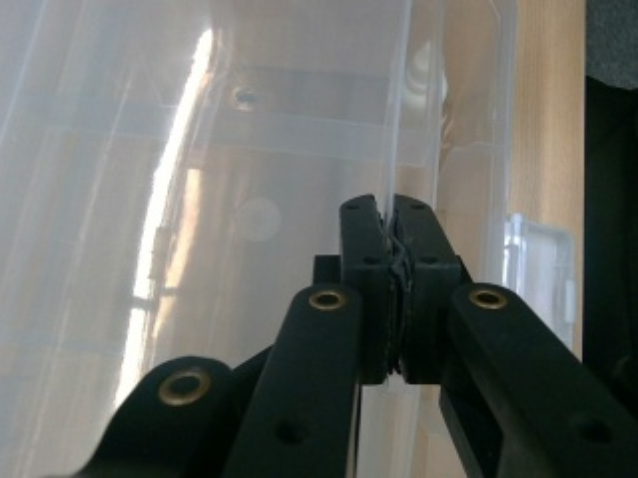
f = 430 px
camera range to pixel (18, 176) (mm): 221
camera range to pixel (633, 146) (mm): 304
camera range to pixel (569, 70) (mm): 288
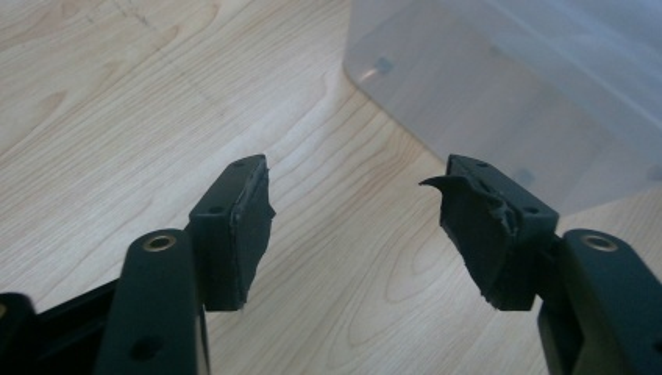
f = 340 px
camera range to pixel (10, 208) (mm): 181
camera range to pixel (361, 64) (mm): 215
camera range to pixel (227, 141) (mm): 207
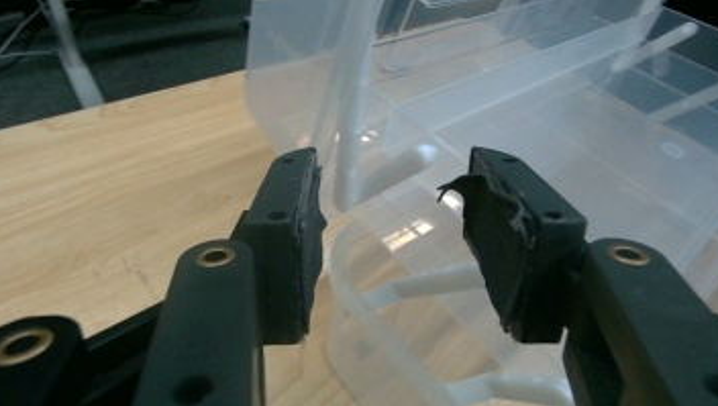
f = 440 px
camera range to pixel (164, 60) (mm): 1714
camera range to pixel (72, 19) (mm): 1813
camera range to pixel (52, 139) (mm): 410
